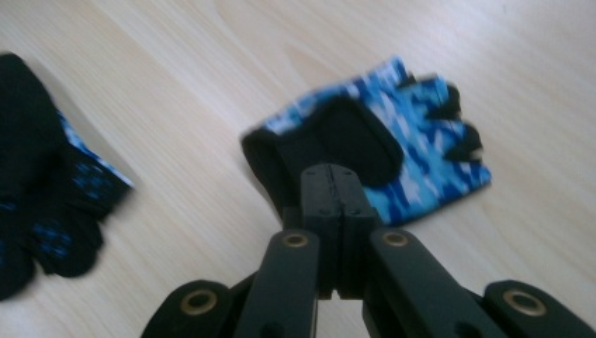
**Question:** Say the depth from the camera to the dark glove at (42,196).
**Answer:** About 15.3 centimetres.

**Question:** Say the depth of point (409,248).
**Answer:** About 6.7 centimetres.

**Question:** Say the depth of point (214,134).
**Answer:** About 17.0 centimetres.

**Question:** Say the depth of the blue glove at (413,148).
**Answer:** About 15.0 centimetres.

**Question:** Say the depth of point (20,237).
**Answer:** About 14.6 centimetres.

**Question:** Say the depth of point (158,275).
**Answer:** About 14.4 centimetres.

